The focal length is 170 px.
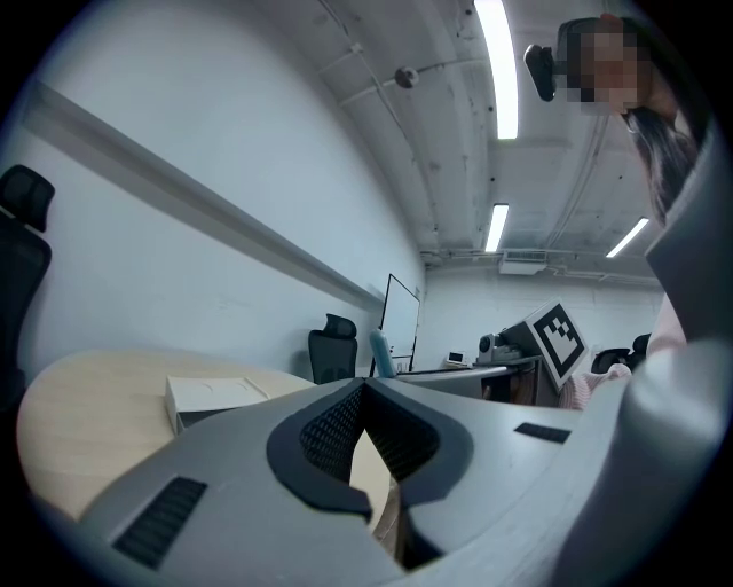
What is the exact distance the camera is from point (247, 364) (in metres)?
0.846

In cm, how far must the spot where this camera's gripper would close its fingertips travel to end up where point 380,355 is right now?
3.7

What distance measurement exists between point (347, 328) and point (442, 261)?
313.1 cm

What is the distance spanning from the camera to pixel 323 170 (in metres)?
1.142

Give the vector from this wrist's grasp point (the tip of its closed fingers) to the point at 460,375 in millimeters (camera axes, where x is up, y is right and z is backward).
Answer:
(-13, 66, -4)

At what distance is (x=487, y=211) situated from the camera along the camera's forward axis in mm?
2325

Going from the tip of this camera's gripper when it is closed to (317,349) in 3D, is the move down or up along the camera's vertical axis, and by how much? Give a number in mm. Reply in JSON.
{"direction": "down", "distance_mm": 346}

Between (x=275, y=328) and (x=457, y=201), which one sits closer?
(x=275, y=328)

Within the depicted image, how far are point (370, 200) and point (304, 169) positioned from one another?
0.908 metres

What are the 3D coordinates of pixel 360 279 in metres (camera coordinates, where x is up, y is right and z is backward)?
(0.093, -0.038, -1.587)

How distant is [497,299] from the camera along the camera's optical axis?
320.1cm

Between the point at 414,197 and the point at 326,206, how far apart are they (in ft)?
5.550

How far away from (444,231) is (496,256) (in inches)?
51.72

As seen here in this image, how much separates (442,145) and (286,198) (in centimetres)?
202.0

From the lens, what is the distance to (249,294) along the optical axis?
34.92 inches

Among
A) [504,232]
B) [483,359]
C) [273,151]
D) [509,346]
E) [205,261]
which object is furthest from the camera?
[504,232]

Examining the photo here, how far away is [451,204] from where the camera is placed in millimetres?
2444

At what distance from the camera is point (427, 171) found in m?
2.042

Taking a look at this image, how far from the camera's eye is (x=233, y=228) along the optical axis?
2.557 feet

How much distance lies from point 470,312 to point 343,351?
320.4 cm

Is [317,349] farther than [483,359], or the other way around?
[317,349]

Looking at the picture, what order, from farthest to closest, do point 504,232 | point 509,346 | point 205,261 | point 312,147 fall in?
1. point 504,232
2. point 312,147
3. point 205,261
4. point 509,346

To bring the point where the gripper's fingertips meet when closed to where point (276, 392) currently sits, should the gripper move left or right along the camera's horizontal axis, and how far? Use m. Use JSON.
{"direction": "left", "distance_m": 0.345}

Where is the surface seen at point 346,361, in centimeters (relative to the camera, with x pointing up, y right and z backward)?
(-57.0, -14.0, -129.1)

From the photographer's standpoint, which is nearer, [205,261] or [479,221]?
[205,261]

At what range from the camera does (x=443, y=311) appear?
3.596 m

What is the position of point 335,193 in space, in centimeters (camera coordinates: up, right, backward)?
(76.6, -23.3, -126.4)
